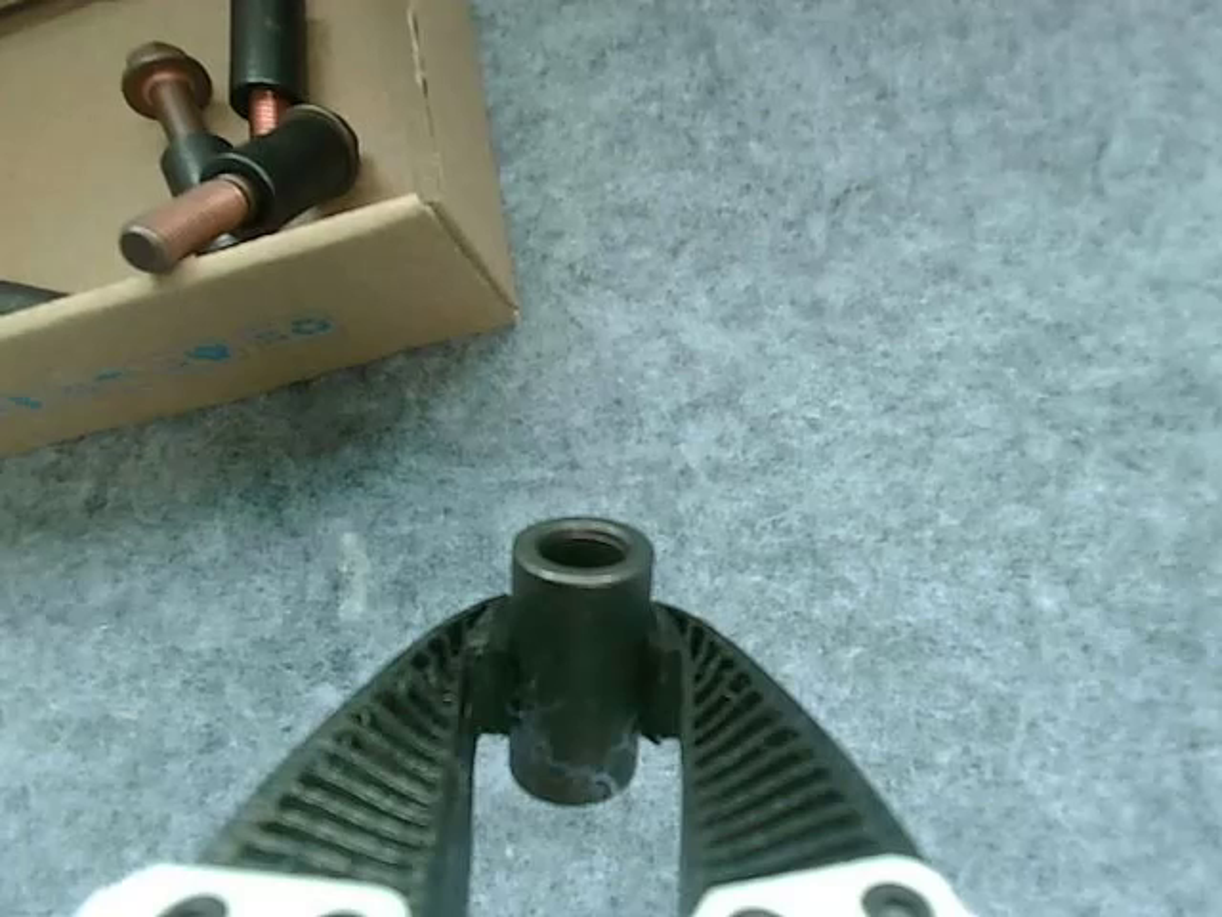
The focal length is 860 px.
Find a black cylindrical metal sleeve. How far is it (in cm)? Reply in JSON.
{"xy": [302, 163], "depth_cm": 18.7}
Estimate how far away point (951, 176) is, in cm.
18.6
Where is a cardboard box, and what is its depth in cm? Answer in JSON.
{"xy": [388, 272], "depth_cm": 16.5}
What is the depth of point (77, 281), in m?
0.222
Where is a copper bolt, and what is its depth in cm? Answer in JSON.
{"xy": [218, 205], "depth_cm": 16.6}
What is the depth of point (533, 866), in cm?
17.0
